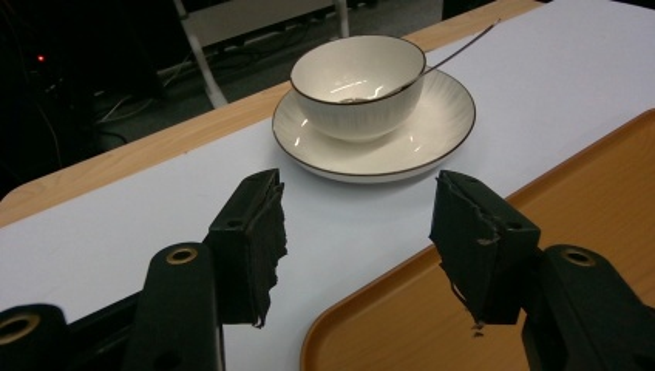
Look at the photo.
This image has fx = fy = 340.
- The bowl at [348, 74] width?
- The bowl at [348, 74] is approximately 10.6 centimetres in width.
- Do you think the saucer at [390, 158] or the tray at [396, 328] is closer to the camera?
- Of the saucer at [390, 158] and the tray at [396, 328], the one in front from the camera's view is the tray.
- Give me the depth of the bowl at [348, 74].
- The camera sees the bowl at [348, 74] at a depth of 33.0 centimetres.
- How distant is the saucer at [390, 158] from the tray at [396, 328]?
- The distance of the tray at [396, 328] from the saucer at [390, 158] is about 14.8 centimetres.
